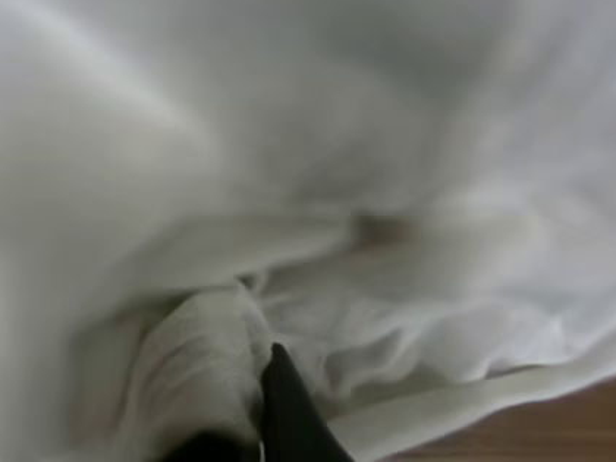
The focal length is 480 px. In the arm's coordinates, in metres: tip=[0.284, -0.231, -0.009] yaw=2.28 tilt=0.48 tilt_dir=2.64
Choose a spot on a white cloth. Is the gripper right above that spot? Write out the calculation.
White cloth: pixel (389, 123)
Going straight down, the gripper lands at: (237, 347)
Gap right in the image ≈ 0.044 m
Gap up in the image ≈ 0.045 m
Image right, in the arm's axes = (cos(yaw), sin(yaw)) = (cos(2.28), sin(2.28)) = (-0.651, 0.759)
Image up, in the arm's axes = (-sin(yaw), cos(yaw)) = (-0.759, -0.651)
Move = gap right × image right + gap up × image up = 0.044 × (-0.651, 0.759) + 0.045 × (-0.759, -0.651) = (-0.063, 0.004) m
Target = tip + move = (0.284, -0.231) + (-0.063, 0.004) = (0.221, -0.227) m
Distance to move = √((-0.063)² + 0.004²) = 0.063 m
Lined up (within 0.02 m)? 0.063 ≥ 0.02, so no
